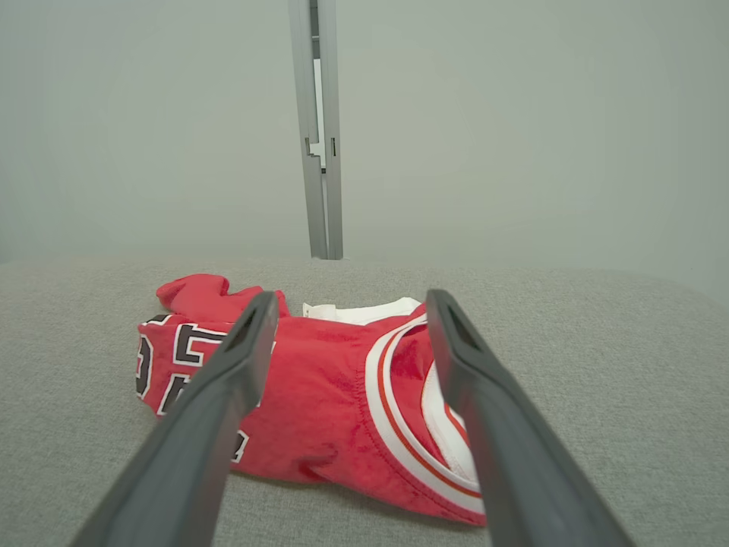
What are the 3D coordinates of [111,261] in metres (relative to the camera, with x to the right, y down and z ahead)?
(-0.380, -0.017, 0.531)

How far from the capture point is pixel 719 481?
9.12 inches

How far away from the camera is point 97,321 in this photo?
37.3 cm

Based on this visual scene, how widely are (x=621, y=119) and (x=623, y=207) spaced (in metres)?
0.17

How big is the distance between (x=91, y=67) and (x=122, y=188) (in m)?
0.26

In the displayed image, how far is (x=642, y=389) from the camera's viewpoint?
0.30 meters

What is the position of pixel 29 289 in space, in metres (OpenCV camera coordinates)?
(-0.442, 0.021, 0.454)

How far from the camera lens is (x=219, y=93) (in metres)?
0.73

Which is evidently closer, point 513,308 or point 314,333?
point 314,333

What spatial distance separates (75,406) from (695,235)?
1.02 m

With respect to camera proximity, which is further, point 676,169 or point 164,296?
point 676,169

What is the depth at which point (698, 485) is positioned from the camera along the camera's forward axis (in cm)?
22.9

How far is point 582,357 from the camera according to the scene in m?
0.33

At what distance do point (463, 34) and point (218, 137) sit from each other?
1.672 feet

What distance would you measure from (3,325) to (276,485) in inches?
14.84

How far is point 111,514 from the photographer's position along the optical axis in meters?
0.05

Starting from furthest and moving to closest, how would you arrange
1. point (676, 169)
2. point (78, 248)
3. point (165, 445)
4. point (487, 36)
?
point (78, 248) → point (676, 169) → point (487, 36) → point (165, 445)

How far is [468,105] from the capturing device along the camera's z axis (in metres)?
0.70

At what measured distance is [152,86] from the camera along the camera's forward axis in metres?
0.73

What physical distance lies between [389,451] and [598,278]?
0.41 m

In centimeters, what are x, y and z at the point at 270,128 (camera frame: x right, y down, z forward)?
(-19.2, -29.5, 74.9)

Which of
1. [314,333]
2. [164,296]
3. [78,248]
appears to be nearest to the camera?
[314,333]

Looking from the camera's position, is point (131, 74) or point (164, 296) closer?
point (164, 296)
